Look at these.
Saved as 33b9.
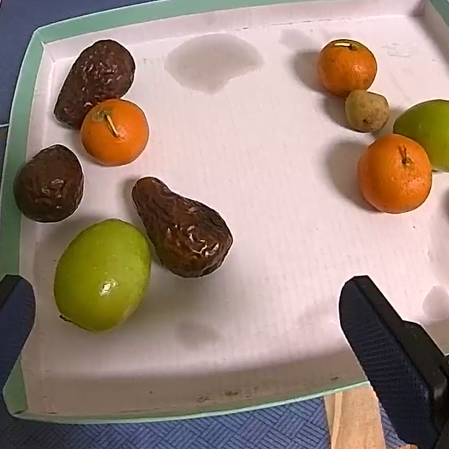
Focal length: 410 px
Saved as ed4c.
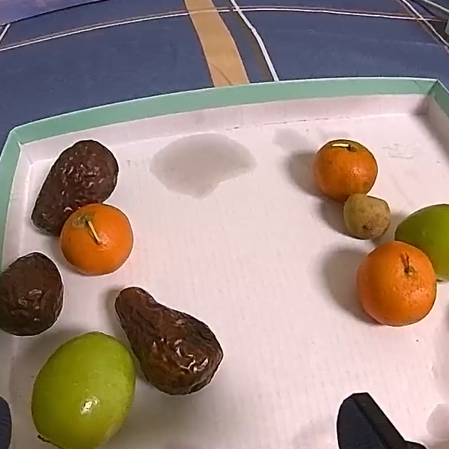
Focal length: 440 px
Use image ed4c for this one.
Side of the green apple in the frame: left.
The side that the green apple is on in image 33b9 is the left.
